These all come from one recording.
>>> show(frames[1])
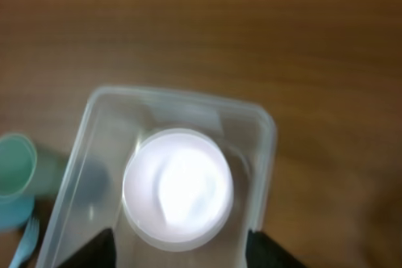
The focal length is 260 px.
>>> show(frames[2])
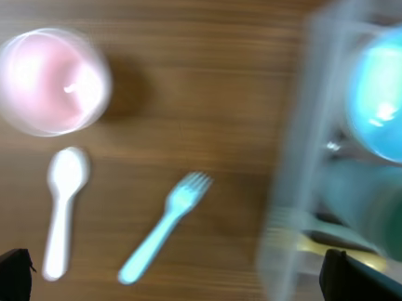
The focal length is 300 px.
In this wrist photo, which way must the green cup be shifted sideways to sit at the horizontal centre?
left

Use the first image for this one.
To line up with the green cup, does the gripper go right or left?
left

